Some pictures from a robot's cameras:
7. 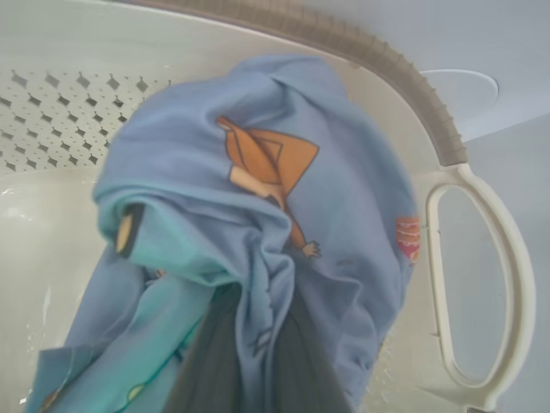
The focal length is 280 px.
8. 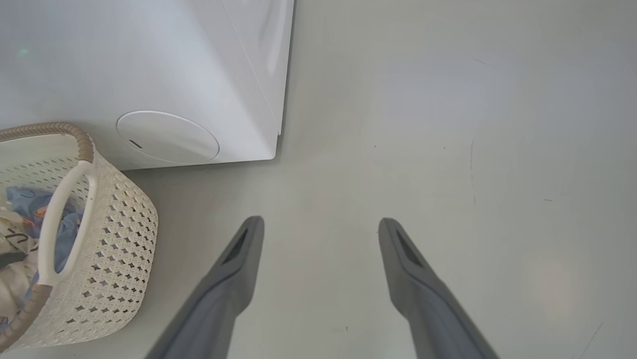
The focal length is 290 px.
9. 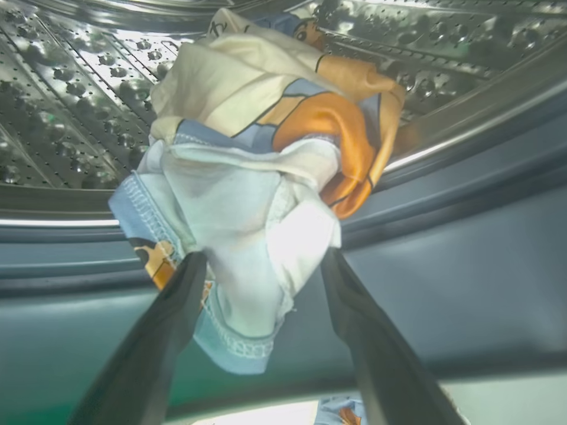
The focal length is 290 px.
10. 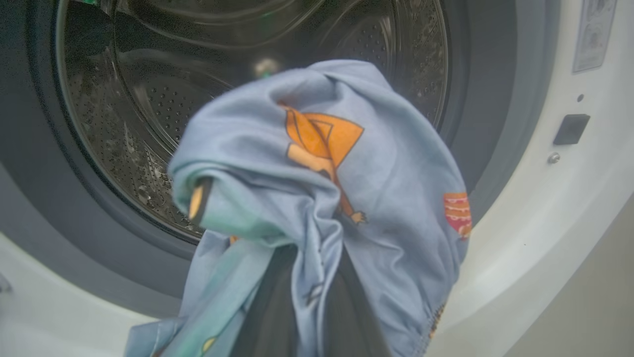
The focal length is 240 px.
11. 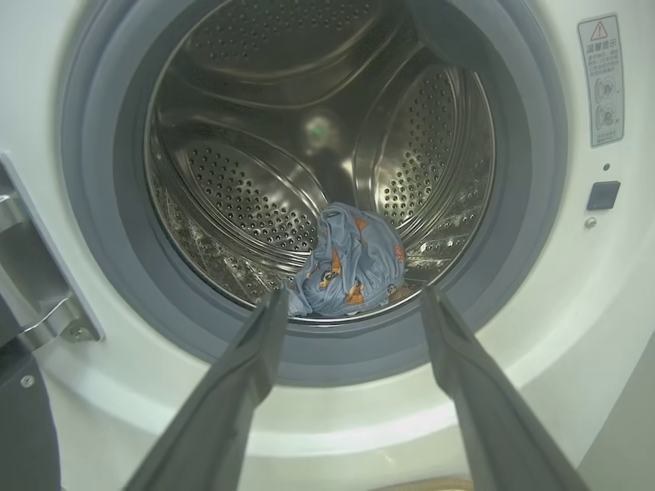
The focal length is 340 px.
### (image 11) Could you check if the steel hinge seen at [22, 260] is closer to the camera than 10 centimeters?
Nope

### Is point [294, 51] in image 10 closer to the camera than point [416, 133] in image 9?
Nope

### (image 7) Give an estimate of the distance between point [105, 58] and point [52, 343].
18.6 centimeters

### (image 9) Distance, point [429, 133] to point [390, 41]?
15.6 centimeters

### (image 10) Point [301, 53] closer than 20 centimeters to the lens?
Nope

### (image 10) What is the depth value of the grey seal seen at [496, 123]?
15.0 centimeters

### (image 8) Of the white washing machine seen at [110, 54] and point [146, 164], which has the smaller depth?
The white washing machine seen at [110, 54]

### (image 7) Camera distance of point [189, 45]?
10.0 centimeters

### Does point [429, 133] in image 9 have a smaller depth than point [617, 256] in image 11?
Yep

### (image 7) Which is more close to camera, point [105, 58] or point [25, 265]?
Point [105, 58]

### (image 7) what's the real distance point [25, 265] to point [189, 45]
18.2 centimeters

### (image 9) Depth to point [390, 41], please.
23.5 centimeters

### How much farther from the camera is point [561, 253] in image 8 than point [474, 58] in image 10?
12.1 centimeters

